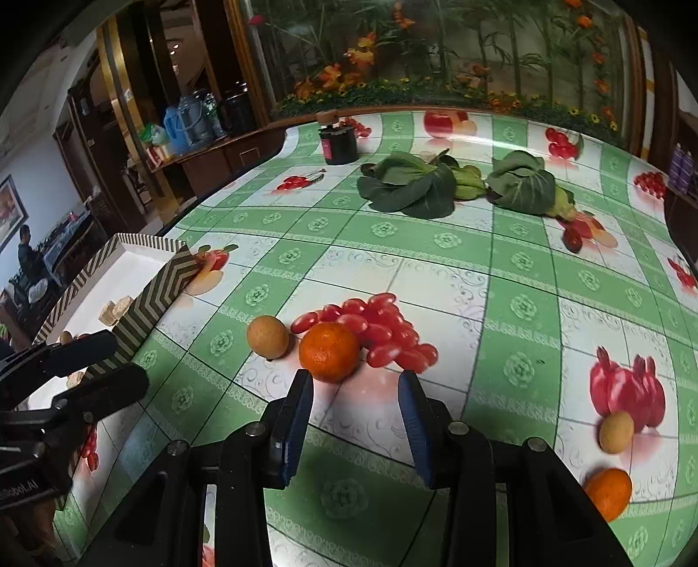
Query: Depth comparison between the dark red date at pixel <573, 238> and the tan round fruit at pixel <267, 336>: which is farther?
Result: The dark red date is more distant.
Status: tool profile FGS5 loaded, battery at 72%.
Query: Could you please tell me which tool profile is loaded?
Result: The loaded tool profile is FGS5.
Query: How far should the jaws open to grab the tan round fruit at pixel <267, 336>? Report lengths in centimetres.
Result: Roughly 3.1 centimeters.
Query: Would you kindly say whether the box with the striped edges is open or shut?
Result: It is open
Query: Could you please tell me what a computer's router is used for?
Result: Directing data between networks
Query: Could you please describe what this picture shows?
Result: A robot gripper reaches over a table with a green and white fruit-patterned cloth, on which there are orange fruits, tan round items, leafy green vegetables, a dark jar and a striped box.
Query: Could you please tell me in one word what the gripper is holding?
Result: Nothing
